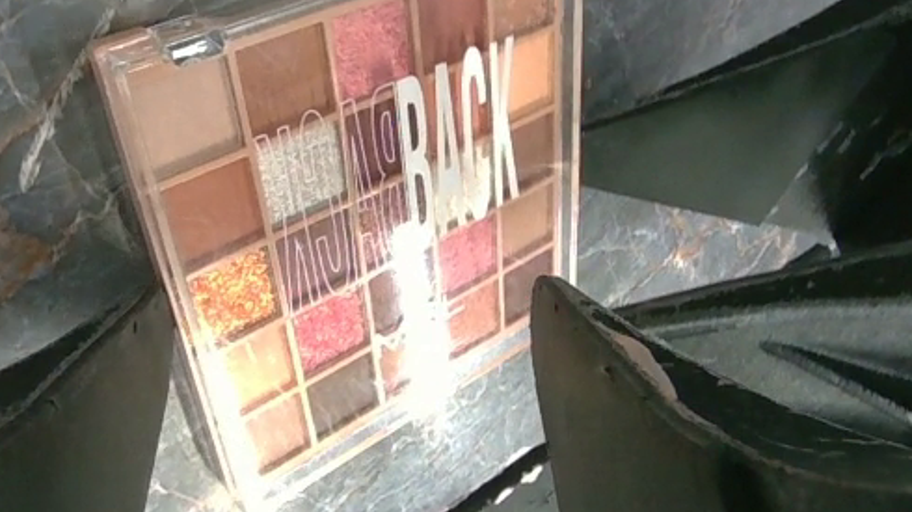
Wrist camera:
The palette at pixel (343, 121) is located 3.4 cm from the end effector's fingertips.
